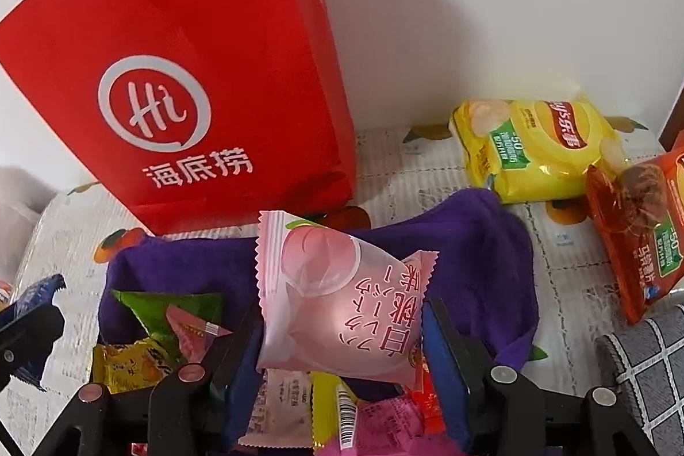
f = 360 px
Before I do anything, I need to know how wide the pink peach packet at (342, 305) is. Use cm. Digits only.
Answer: 5.2
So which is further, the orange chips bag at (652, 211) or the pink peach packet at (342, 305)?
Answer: orange chips bag
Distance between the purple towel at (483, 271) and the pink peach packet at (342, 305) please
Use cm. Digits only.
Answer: 16.2
